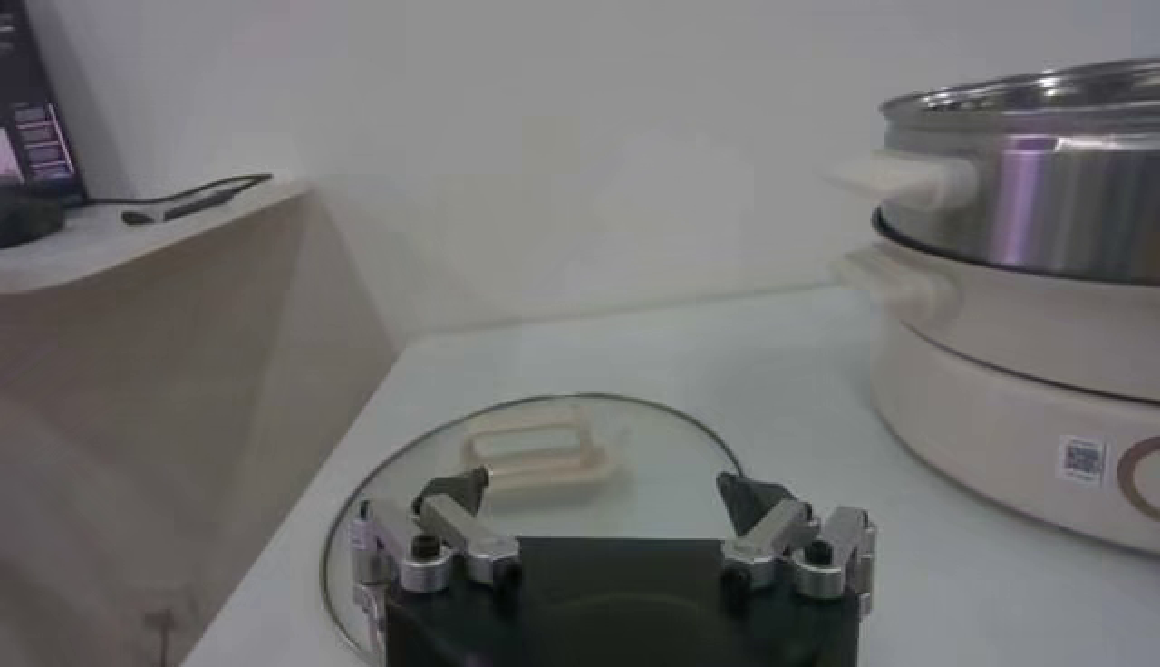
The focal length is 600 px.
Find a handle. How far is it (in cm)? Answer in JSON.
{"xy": [928, 183], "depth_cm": 28.9}
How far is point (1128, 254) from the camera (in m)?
0.246
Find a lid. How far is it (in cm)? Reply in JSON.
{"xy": [1077, 89], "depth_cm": 41.5}
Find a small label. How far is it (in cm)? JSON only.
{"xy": [1081, 466], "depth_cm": 28.8}
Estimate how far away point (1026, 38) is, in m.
0.591
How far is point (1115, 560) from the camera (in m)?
0.297
